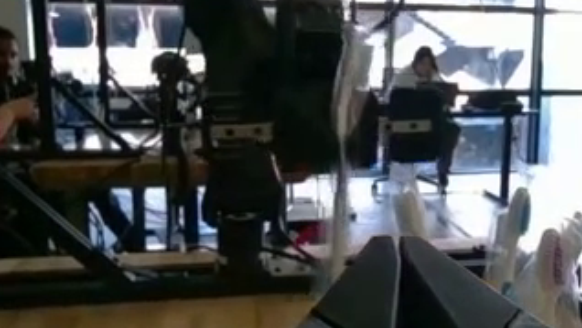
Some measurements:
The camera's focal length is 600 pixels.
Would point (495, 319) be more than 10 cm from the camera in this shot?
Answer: no
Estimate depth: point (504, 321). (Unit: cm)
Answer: The depth is 7.0 cm.
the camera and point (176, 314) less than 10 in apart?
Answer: no
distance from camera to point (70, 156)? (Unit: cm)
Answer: Depth: 177.9 cm.
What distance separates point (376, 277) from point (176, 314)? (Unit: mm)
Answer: I'd say 616 mm.
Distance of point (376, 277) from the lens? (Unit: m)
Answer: Roughly 0.085 m.
